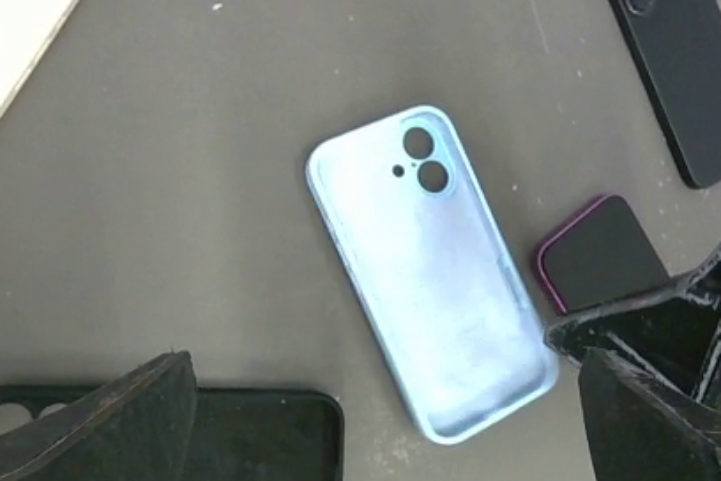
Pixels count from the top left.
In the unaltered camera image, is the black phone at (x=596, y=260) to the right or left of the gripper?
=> Right.
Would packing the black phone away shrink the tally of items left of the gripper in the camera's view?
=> No.
